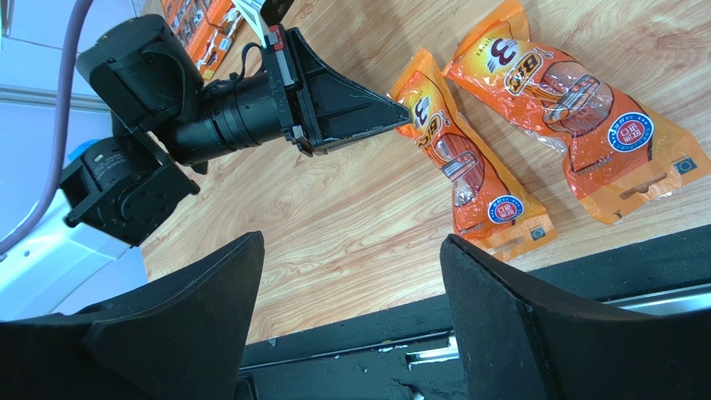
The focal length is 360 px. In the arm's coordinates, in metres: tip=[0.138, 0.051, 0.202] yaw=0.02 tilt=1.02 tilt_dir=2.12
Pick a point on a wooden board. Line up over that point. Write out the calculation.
Wooden board: pixel (354, 226)
Where the gripper would land: (485, 210)
Offset right in the picture ≈ -0.161 m
Offset up in the picture ≈ -0.030 m
Picture right, in the arm's axes = (cos(yaw), sin(yaw)) = (cos(0.02), sin(0.02)) = (1.000, 0.020)
Picture up, in the arm's axes = (-sin(yaw), cos(yaw)) = (-0.020, 1.000)
Move = offset right × picture right + offset up × picture up = -0.161 × (1.000, 0.020) + (-0.030) × (-0.020, 1.000) = (-0.160, -0.033) m
New position = tip + move = (0.138, 0.051) + (-0.160, -0.033) = (-0.022, 0.018) m
Length of the move = √((-0.160)² + (-0.033)²) = 0.163 m
Lined up before moving (within 0.02 m)? 0.163 ≥ 0.02, so no
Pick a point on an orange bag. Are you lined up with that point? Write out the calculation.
Orange bag: pixel (635, 157)
Where the gripper would land: (485, 210)
Offset right in the picture ≈ 0.089 m
Offset up in the picture ≈ 0.036 m
Picture right, in the arm's axes = (cos(yaw), sin(yaw)) = (cos(0.02), sin(0.02)) = (1.000, 0.020)
Picture up, in the arm's axes = (-sin(yaw), cos(yaw)) = (-0.020, 1.000)
Move = offset right × picture right + offset up × picture up = 0.089 × (1.000, 0.020) + 0.036 × (-0.020, 1.000) = (0.088, 0.038) m
New position = tip + move = (0.138, 0.051) + (0.088, 0.038) = (0.226, 0.089) m
Length of the move = √(0.088² + 0.038²) = 0.096 m
Lined up (within 0.02 m)? 0.096 ≥ 0.02, so no
